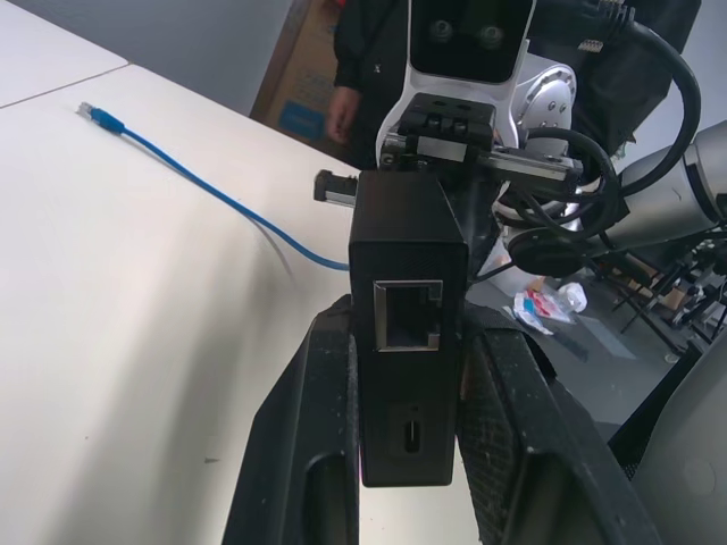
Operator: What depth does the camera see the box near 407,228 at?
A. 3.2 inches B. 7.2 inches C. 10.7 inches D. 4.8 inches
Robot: A
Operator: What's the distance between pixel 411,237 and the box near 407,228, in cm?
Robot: 0.4 centimetres
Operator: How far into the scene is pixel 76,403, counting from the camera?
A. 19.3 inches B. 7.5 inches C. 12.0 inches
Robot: B
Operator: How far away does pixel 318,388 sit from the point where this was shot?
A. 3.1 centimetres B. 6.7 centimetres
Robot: B
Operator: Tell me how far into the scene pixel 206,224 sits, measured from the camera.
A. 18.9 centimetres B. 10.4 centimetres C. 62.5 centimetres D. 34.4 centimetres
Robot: D
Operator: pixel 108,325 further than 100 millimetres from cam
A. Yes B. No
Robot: A
